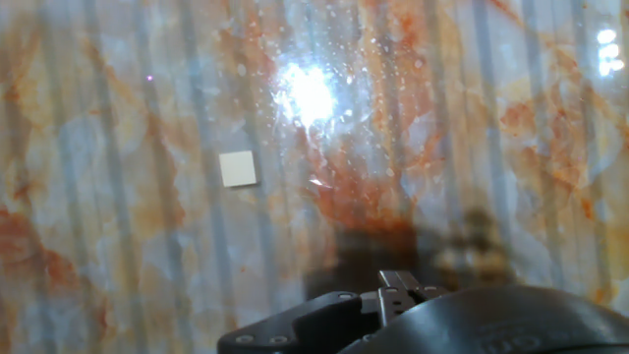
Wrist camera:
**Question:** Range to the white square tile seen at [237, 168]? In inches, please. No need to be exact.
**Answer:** about 16 inches

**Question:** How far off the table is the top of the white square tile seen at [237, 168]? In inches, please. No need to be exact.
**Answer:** about 1 inch

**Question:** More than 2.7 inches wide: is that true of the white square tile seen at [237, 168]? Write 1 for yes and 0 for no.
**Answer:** 0

